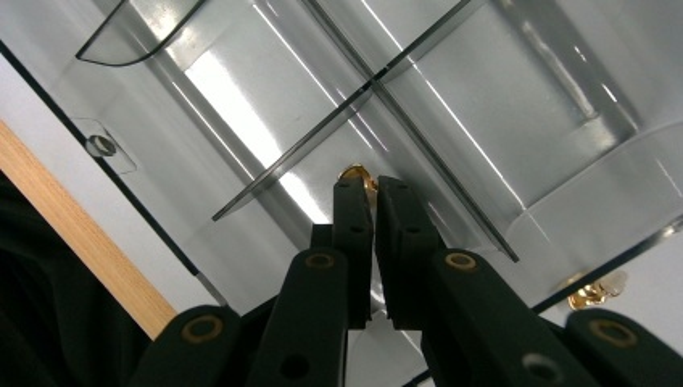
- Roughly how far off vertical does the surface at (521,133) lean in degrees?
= 90
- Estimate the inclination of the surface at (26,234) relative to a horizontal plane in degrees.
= 40
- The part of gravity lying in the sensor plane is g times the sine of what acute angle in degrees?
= 14
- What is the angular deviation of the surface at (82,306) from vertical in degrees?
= 61
